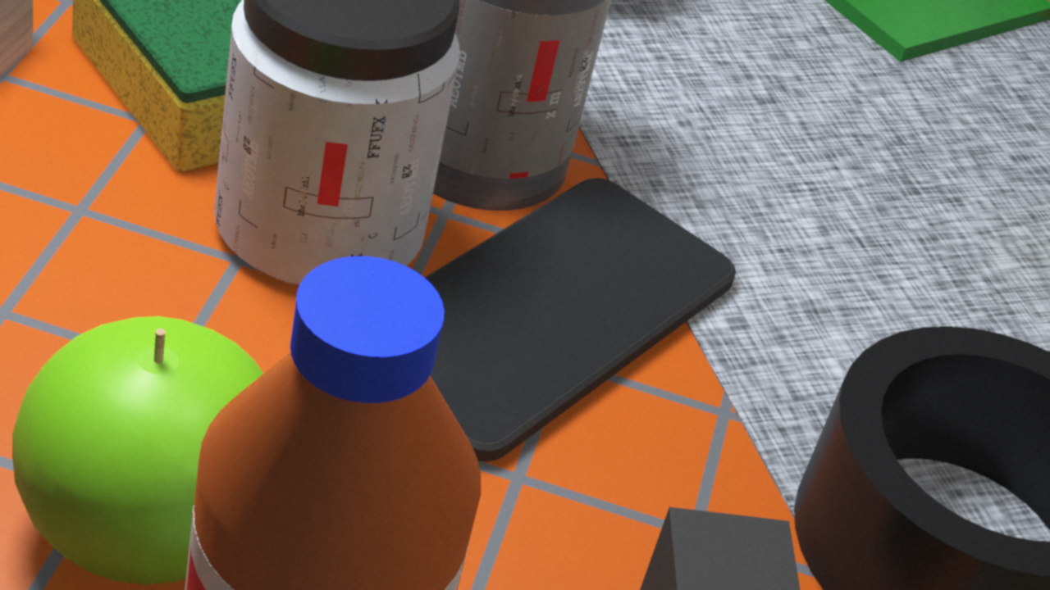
<question>Estimate the distance between the camera and the phone near [563, 308]. (in cm) Number only.</question>
<answer>61.2</answer>
<question>Distance between the bottle near [340, 451] and the phone near [563, 308] please
(in cm) Number only.</question>
<answer>24.7</answer>
<question>Compare the depth of the spot at [306, 260] and the bottle near [340, 451]. Which is farther?</question>
<answer>spot at [306, 260]</answer>
<question>Would you say the spot at [160, 21] or the spot at [1024, 30] is farther from the camera?</question>
<answer>spot at [1024, 30]</answer>
<question>What's the range from the camera to the spot at [248, 410] (cm)? Number only.</question>
<answer>38.6</answer>
